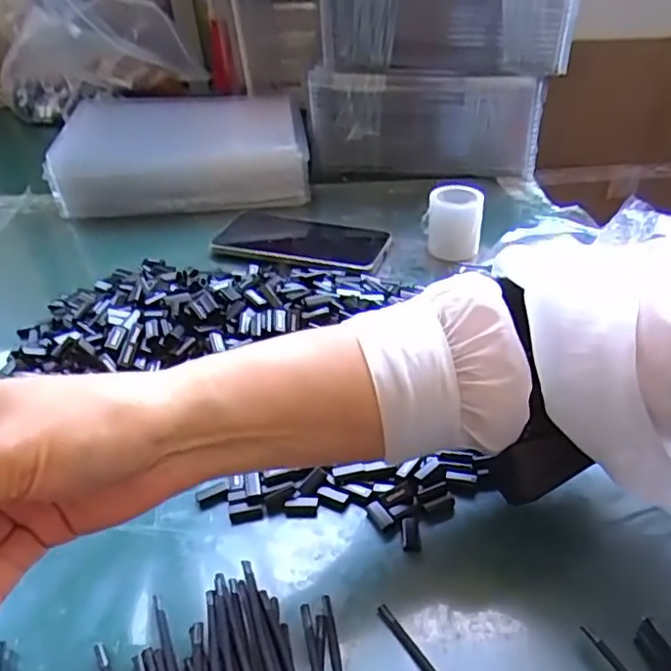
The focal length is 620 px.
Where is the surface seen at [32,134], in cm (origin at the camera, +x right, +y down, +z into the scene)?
(-42.5, -27.5, 98.2)

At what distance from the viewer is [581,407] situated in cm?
28.1

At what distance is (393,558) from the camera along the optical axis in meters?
0.325

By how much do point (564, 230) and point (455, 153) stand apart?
0.186m

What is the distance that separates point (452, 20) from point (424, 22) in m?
0.031

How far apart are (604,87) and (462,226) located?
837mm

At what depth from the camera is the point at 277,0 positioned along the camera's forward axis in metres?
0.880

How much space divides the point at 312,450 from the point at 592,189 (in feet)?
3.808

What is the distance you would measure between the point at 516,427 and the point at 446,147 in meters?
0.527

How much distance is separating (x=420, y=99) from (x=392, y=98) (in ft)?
0.098

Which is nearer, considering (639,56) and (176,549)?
(176,549)

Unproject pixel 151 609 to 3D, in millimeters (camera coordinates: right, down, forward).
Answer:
(-93, 141, 307)

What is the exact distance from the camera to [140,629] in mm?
298

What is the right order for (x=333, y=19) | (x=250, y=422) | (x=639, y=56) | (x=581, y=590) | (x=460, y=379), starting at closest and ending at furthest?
(x=250, y=422), (x=460, y=379), (x=581, y=590), (x=333, y=19), (x=639, y=56)

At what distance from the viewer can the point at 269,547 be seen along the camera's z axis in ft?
1.104

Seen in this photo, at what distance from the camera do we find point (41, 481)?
222 mm

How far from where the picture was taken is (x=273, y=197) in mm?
699

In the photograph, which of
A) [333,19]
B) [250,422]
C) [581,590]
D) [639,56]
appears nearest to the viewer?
[250,422]

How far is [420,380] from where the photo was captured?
0.944 feet

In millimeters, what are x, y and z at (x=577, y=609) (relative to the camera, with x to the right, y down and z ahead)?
(138, 157, 324)

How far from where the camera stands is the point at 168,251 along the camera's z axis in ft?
2.278

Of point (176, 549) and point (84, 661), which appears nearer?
point (84, 661)
